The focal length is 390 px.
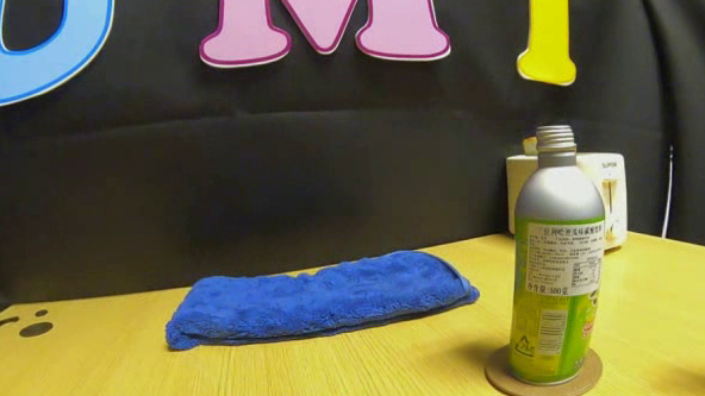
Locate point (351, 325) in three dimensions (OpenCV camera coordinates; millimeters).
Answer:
(1, 154, 393)

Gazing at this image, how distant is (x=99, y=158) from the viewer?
0.46 meters

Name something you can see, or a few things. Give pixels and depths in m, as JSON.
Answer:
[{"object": "folded blue towel", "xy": [316, 302], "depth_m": 0.418}, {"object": "bottle", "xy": [556, 272], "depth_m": 0.216}]

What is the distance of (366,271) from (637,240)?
0.54 metres

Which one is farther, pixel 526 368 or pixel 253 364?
pixel 253 364

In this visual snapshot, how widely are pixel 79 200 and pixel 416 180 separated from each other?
0.53 m

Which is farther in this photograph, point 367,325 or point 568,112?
point 568,112

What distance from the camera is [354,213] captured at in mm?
617

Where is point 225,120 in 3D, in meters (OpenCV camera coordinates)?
(-0.174, -0.126, 0.511)

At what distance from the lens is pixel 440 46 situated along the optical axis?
1.879 feet

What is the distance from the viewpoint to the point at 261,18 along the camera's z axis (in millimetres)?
478

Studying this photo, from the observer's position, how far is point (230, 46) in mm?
477

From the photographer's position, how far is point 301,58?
0.52 meters

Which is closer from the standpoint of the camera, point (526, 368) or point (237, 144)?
point (526, 368)

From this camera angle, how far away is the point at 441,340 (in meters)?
0.34

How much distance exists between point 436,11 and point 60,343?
783mm

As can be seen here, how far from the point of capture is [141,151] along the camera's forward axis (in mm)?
480

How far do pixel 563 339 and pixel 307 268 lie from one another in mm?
457
